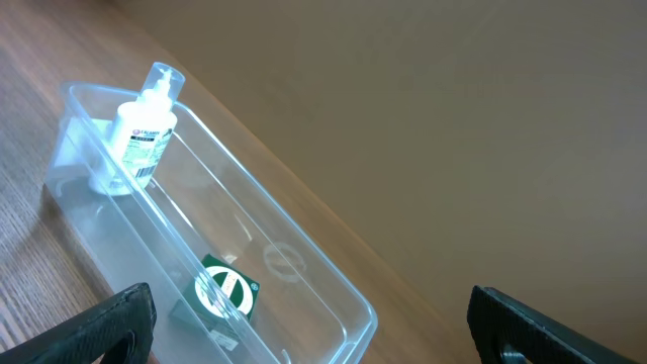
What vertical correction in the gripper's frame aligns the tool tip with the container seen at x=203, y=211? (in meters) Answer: 0.120 meters down
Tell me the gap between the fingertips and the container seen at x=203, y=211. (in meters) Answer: 0.316 meters
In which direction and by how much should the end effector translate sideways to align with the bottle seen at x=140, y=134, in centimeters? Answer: 17.0 centimeters to the left
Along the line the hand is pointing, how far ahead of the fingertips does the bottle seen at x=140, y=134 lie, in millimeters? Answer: 222 millimeters
